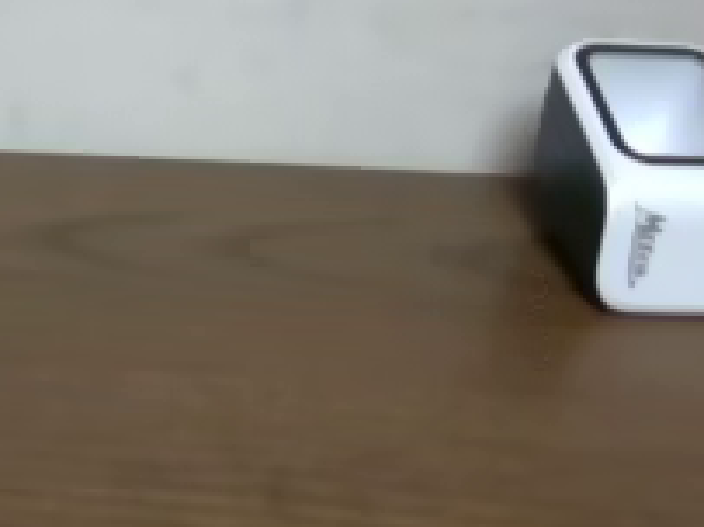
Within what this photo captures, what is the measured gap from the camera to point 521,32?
62.4 centimetres

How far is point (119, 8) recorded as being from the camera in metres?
0.582

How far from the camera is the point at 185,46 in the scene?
0.597 m

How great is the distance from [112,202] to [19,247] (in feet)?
0.228

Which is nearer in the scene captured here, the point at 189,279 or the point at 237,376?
the point at 237,376

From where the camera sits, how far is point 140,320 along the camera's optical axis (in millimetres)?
470

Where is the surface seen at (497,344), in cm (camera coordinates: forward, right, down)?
(49.3, 5.8, 3.5)

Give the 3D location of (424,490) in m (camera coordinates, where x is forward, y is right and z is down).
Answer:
(0.399, 0.024, 0.079)

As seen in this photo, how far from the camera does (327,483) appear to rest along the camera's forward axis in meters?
0.394

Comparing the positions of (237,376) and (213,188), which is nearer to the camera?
(237,376)

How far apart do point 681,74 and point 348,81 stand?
163mm

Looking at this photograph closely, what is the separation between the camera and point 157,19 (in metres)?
0.588

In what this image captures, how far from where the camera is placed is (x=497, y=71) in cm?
63.1

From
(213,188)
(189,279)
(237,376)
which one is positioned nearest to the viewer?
(237,376)

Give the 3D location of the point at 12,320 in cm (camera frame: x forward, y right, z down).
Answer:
(45.5, -14.3, 2.4)

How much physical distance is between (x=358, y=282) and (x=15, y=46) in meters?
0.225

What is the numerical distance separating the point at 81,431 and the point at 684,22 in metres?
0.403

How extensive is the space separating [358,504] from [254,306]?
132 millimetres

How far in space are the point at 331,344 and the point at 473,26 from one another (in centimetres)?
22.4

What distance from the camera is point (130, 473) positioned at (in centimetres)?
38.1

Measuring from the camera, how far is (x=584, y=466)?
42.6 cm

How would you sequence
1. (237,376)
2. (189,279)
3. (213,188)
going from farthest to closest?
(213,188) → (189,279) → (237,376)
